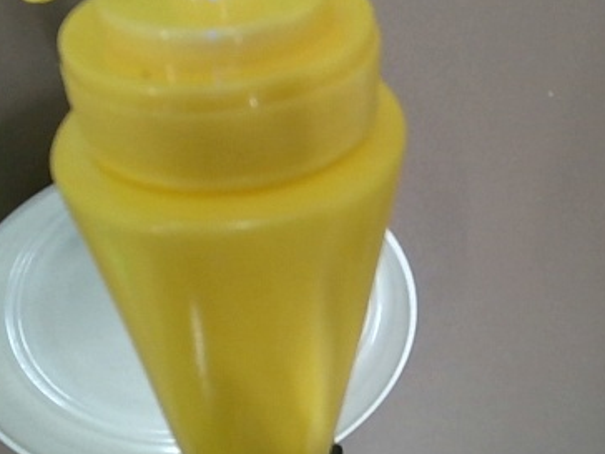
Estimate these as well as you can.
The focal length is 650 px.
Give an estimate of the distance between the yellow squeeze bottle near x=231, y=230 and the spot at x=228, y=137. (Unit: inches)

Around 0.6 in.

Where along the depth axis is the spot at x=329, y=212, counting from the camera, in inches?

Around 4.1 in.

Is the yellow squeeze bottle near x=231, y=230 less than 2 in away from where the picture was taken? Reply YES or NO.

NO.

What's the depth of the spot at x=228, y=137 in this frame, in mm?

Around 98 mm.

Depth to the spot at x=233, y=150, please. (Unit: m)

Around 0.099 m.

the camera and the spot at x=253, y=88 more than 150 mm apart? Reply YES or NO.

NO.

